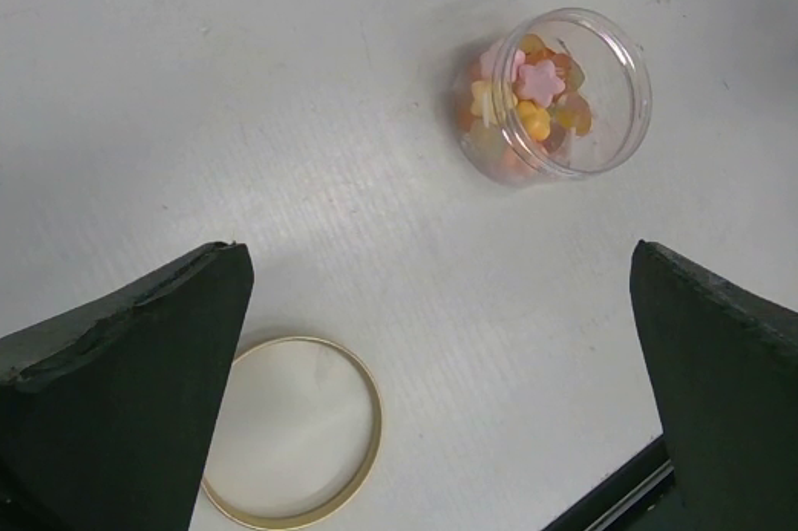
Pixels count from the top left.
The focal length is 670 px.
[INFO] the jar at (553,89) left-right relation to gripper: right
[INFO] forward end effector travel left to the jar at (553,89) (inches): 6.4
